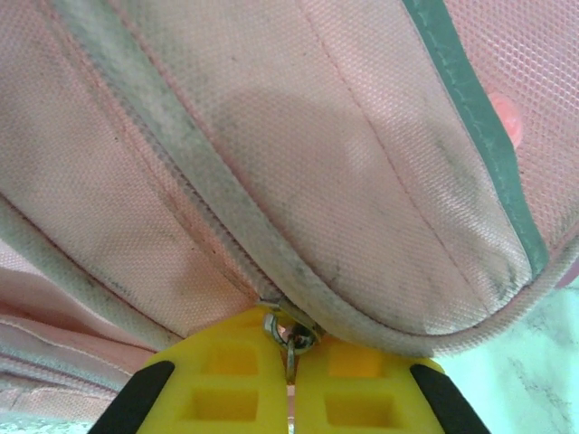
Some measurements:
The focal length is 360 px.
**What's the depth of point <351, 417> in this frame? Tell me briefly.**
About 2.4in.

**What's the depth of point <555, 394> in this frame? Tell me briefly.**
About 12.9in.

**What's the depth of point <437, 180> in this frame? Tell me briefly.**
About 2.8in.

**What's the depth of point <421, 239> in this frame? Tell me briefly.**
About 2.7in.

